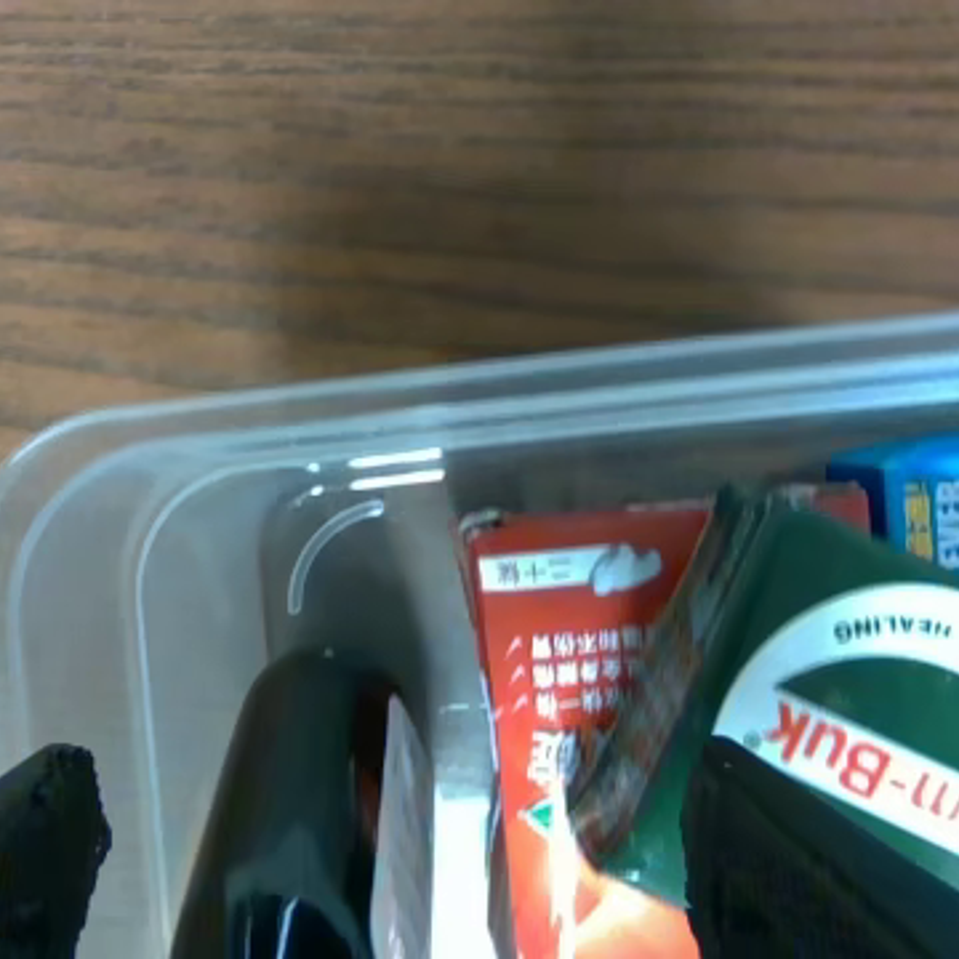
Seen from the camera, does reaching the bottle @ (x=305, y=891) from its right put the hand between the packet @ (x=957, y=715) and the bottle @ (x=305, y=891)? Yes.
Cutting the print down the middle and keeping only the left piece, would you still have most of the packet @ (x=957, y=715)? No.
Which way should the container @ (x=206, y=531) slide to get closer to the centre of the photo, left or right? Right.
If you read the photo like a line of English text, does the bottle @ (x=305, y=891) come before or after the middle? Before.
If you scatter-plot the objects' pixel coordinates on matplotlib's default y-up axes without inverting them, which of the packet @ (x=957, y=715) or the bottle @ (x=305, y=891) is plotted lower? The packet.
Suppose the picture is drawn on a screen starting at its bottom row. Which shows up first, the packet @ (x=957, y=715) or the bottle @ (x=305, y=891)? The bottle.
